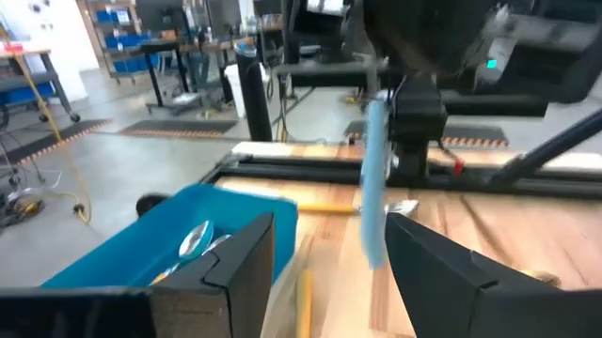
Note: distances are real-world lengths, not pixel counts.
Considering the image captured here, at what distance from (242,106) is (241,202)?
342.2 centimetres

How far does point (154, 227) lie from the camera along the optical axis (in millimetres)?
406

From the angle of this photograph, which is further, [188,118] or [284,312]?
[188,118]

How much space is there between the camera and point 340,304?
327mm

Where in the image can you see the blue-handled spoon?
[373,178]

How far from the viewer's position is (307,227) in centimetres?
45.1

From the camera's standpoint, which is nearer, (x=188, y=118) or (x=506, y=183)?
(x=506, y=183)

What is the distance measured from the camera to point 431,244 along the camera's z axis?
0.258 ft

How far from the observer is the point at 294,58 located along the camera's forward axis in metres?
0.94

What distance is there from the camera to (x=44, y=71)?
3902mm

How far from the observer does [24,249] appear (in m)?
1.84

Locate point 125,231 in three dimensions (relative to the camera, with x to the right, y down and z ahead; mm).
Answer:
(-216, 72, 366)

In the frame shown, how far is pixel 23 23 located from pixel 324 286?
228.53 inches

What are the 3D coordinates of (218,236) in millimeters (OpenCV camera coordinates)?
(-124, 94, 443)

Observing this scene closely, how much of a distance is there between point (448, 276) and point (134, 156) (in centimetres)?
344.7

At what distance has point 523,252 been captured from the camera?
1.230 feet

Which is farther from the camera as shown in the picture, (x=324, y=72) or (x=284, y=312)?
(x=324, y=72)

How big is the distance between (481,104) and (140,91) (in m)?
5.57
